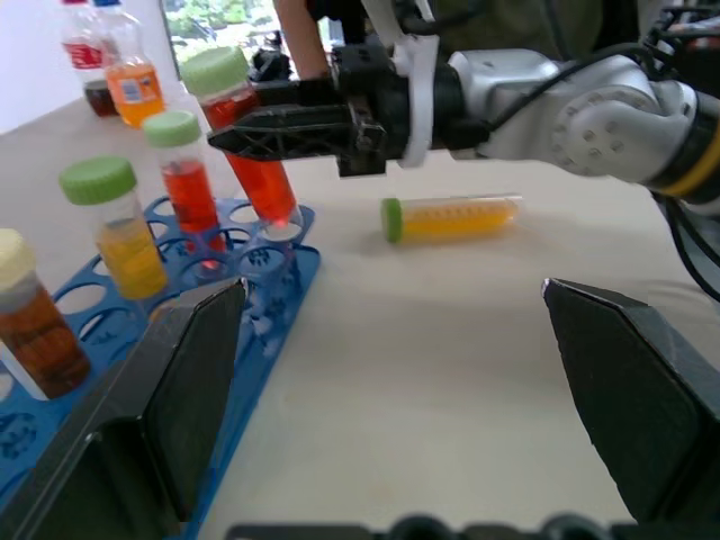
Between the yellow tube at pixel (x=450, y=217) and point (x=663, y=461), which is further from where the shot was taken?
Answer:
the yellow tube at pixel (x=450, y=217)
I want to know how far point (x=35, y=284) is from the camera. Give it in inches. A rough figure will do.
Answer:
about 7 inches
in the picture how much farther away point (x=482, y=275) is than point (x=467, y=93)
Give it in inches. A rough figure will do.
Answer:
about 4 inches
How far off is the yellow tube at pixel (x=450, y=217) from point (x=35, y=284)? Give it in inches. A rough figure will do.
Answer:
about 11 inches
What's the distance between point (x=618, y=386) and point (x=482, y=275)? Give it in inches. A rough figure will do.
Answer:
about 11 inches
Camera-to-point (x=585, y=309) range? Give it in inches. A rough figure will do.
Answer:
about 3 inches
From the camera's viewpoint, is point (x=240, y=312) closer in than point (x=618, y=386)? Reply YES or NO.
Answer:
NO
